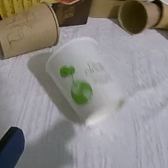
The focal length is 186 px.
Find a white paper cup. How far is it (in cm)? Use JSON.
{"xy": [85, 77], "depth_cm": 18.7}
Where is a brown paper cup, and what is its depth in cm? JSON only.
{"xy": [27, 34], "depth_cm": 23.1}
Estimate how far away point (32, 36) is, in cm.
23.7
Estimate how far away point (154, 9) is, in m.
0.366
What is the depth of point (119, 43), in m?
0.347
